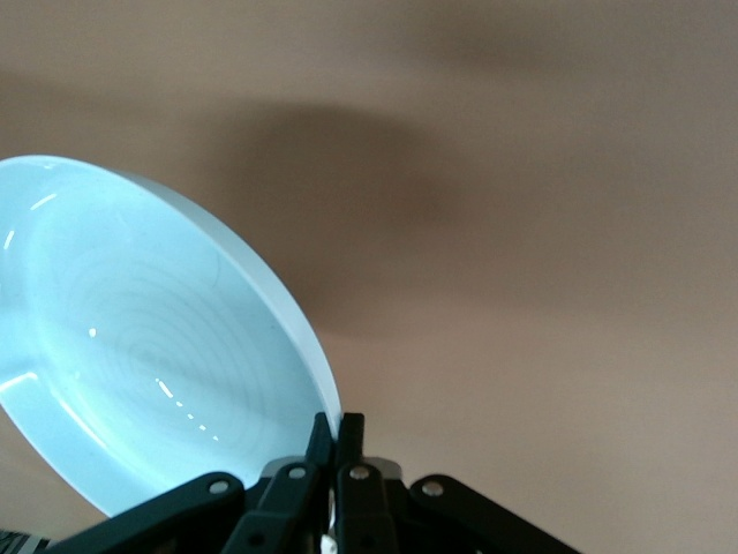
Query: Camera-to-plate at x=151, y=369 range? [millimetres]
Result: 179mm
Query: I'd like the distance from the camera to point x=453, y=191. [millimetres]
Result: 311mm
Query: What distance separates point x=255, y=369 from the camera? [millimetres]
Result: 164mm
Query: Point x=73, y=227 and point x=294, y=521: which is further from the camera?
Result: point x=73, y=227
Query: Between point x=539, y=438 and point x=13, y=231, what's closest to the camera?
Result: point x=13, y=231
